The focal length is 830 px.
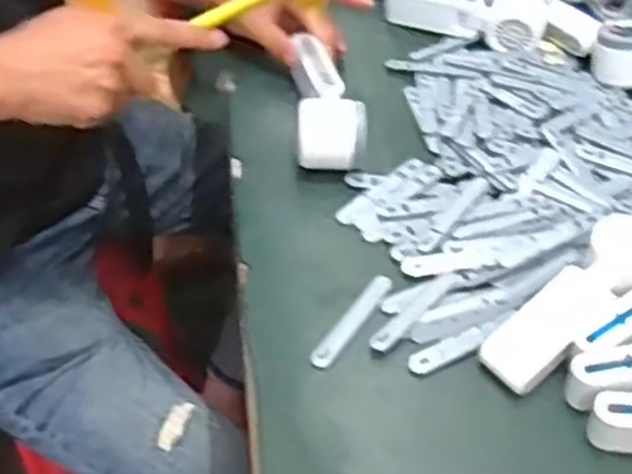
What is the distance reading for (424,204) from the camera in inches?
27.22

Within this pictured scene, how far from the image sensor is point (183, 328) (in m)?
1.480

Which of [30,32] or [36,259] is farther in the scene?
[36,259]

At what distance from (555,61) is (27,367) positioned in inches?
23.07

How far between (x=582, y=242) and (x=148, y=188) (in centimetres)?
54.2

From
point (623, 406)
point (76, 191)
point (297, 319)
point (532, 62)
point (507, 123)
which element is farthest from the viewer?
point (76, 191)

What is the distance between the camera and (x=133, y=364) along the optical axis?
32.47 inches

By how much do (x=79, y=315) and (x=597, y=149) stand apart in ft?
1.668

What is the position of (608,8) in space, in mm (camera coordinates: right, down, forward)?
(321, -251, 890)

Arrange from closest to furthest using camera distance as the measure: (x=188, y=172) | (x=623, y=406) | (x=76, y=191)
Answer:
(x=623, y=406)
(x=76, y=191)
(x=188, y=172)

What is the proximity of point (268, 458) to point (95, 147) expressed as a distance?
504 mm

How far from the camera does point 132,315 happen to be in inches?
47.46

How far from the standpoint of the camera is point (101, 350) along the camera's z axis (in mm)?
808

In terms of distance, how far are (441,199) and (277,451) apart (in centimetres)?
26.3

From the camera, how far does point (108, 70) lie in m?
0.634

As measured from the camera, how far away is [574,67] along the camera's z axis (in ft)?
2.721

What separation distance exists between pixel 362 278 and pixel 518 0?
0.397 m

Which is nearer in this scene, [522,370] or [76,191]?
[522,370]

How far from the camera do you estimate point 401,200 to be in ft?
2.284

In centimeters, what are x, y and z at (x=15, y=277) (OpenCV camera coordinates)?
(-29.1, 3.9, 83.5)

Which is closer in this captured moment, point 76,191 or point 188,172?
point 76,191

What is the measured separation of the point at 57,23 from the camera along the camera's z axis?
2.157 ft

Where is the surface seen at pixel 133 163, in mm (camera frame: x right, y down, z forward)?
(-212, -86, 988)
